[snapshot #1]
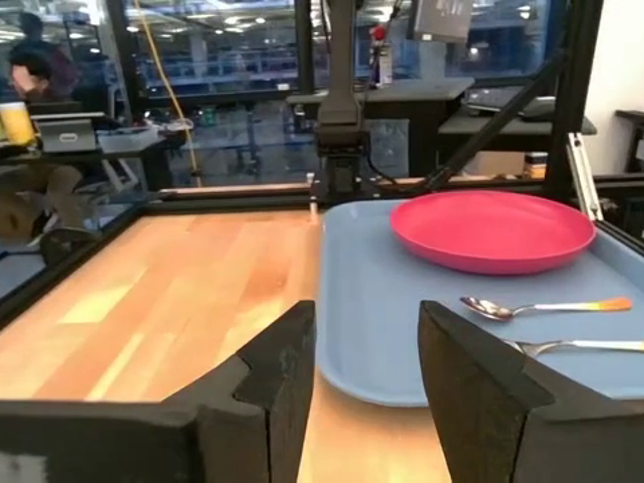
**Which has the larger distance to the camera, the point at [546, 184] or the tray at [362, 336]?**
Probably the point at [546, 184].

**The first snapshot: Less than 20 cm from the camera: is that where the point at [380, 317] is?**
No

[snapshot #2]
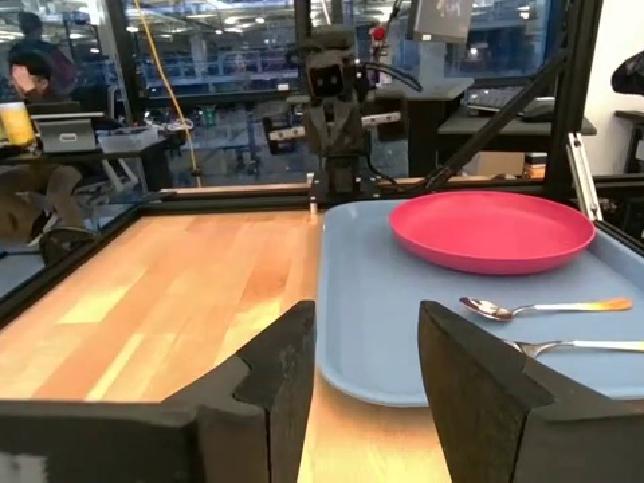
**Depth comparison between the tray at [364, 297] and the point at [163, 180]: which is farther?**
I'd go with the point at [163, 180].

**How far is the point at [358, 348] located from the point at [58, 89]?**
That's roughly 289.9 cm.

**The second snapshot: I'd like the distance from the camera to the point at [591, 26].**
Depth: 64.6 cm.

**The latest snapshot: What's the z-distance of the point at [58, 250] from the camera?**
64.2 cm, roughly.

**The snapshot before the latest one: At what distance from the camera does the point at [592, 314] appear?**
The depth is 40.3 cm.

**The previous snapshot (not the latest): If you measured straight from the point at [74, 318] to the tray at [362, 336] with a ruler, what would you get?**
Straight line: 30.7 cm.

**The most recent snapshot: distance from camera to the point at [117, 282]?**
About 53.6 cm.

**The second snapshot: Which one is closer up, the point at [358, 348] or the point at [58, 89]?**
Pretty sure it's the point at [358, 348].

